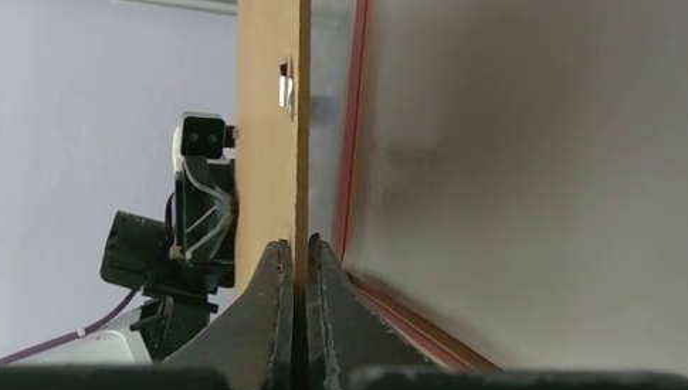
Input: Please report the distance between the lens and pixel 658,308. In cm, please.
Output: 17.7
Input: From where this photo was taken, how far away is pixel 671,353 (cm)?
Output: 17.1
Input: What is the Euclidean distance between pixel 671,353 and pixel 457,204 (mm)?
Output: 150
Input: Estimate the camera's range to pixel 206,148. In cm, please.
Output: 58.8
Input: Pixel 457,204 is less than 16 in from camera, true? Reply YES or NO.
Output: YES
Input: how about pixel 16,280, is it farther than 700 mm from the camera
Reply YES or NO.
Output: YES
